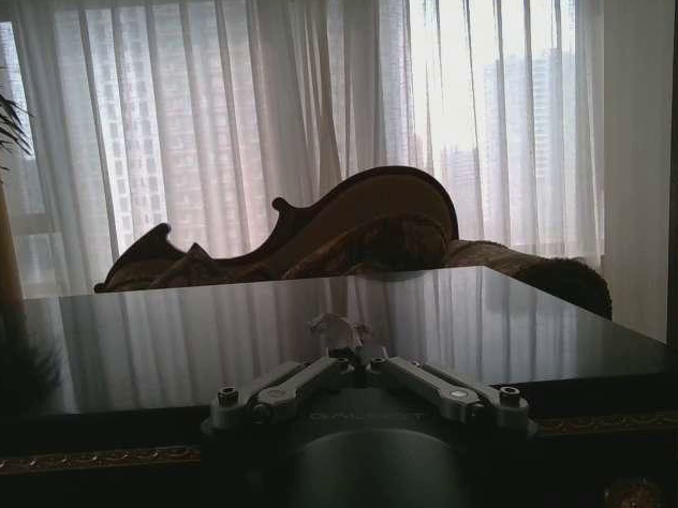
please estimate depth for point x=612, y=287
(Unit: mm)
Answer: roughly 2028 mm
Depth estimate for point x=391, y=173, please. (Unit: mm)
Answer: roughly 1849 mm
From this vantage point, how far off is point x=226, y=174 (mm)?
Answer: roughly 2435 mm
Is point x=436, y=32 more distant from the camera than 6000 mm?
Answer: no
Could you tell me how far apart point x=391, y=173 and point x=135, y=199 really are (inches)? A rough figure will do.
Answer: roughly 61 in
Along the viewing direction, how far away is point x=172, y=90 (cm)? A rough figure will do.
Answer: roughly 237 cm
